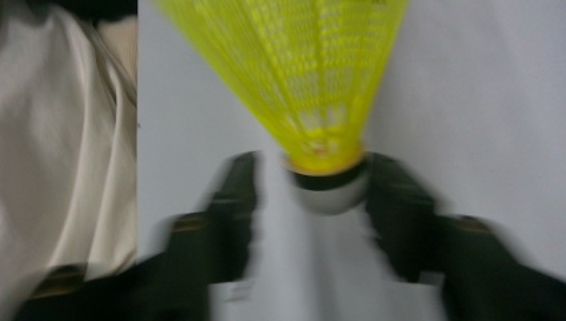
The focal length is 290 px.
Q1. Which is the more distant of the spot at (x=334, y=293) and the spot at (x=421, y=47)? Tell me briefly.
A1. The spot at (x=421, y=47) is more distant.

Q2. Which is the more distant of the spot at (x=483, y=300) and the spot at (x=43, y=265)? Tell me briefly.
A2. The spot at (x=43, y=265) is more distant.

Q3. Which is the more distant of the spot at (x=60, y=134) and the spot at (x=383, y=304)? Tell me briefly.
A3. The spot at (x=60, y=134) is more distant.

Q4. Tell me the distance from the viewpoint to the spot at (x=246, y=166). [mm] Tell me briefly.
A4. Maybe 95 millimetres.

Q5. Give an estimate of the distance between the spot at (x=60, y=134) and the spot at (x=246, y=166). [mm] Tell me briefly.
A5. They're about 189 millimetres apart.

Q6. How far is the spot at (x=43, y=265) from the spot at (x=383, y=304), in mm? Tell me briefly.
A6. I get 222 millimetres.

